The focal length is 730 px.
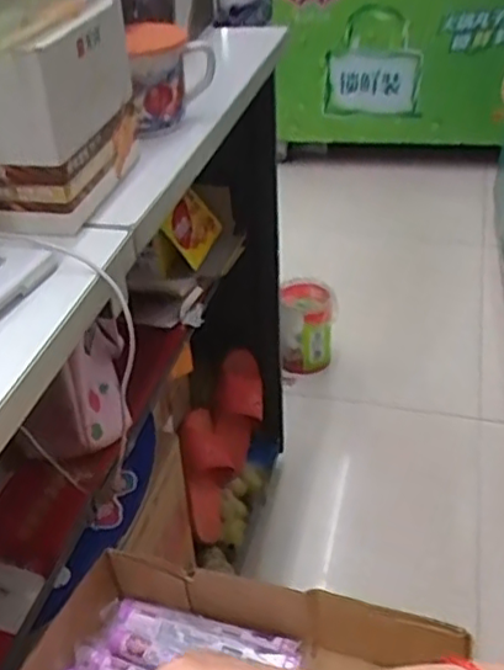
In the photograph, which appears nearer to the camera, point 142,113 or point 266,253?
point 142,113

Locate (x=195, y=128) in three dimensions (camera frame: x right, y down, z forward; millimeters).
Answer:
(-59, -214, 775)

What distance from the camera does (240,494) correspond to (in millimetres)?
1458

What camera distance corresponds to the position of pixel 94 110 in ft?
1.934

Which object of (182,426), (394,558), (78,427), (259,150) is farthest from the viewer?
(394,558)

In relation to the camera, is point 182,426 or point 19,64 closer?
point 19,64

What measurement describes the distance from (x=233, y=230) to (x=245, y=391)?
33.2 centimetres

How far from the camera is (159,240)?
115.2cm

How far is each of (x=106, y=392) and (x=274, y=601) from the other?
0.444m

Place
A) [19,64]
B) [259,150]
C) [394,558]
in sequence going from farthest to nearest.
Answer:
1. [394,558]
2. [259,150]
3. [19,64]

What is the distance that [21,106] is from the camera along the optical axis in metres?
0.515

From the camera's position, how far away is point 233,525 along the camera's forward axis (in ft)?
4.456

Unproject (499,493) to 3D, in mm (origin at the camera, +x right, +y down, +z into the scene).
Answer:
(528, 339, 1569)

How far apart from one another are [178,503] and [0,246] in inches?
28.68

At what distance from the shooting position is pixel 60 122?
530 mm

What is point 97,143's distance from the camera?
1.947ft

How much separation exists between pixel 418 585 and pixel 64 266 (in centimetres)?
126.2

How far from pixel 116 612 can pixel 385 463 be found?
3.738ft

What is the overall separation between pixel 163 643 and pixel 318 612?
0.378 feet

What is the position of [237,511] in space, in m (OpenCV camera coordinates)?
(-0.029, 0.344, 1.409)

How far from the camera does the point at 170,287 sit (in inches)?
43.51

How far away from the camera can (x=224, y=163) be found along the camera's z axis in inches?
47.77
